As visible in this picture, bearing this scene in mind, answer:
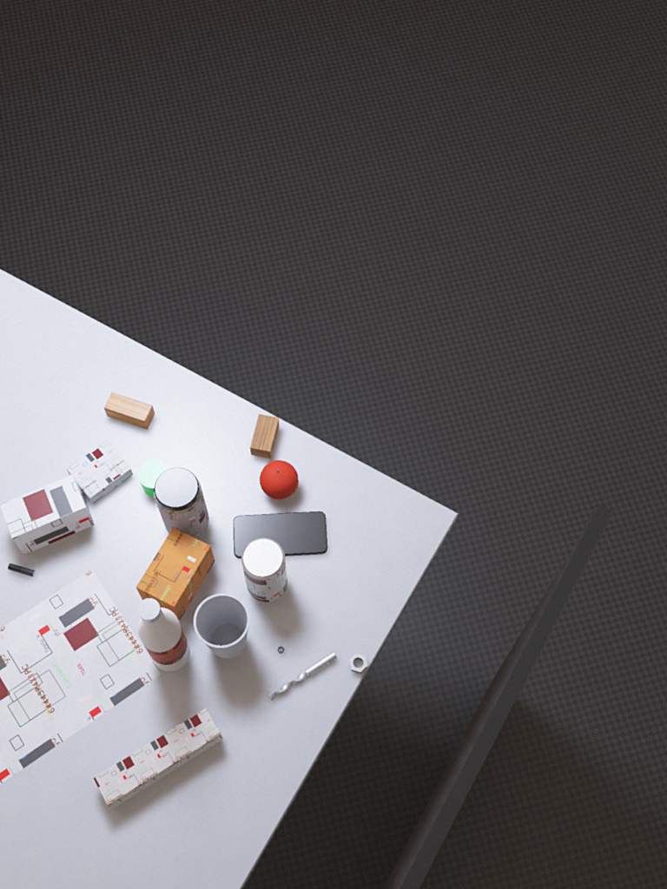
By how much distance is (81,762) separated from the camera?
62.72 inches

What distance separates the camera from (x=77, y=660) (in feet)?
5.444

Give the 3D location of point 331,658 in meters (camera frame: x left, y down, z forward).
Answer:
(0.003, 0.331, 1.652)

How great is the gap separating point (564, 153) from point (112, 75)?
54.82 inches

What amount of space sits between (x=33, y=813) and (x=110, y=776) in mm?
131

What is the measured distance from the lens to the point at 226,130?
317.6 cm

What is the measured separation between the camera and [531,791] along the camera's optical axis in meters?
2.367

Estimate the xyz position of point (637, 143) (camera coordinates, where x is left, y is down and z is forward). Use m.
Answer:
(-0.903, -0.893, 3.165)

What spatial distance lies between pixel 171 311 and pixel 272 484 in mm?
1291

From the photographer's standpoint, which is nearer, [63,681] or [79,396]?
[63,681]

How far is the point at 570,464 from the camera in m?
2.712

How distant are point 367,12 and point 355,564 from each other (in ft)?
7.491

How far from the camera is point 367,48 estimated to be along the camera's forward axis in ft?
10.902

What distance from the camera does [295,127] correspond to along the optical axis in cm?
318.4

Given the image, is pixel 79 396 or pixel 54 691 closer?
pixel 54 691

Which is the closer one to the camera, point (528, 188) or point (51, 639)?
point (51, 639)

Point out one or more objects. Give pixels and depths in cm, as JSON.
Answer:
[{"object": "nut", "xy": [360, 658], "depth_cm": 165.3}, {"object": "can", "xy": [264, 569], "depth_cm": 159.7}]

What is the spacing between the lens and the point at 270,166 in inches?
122.81
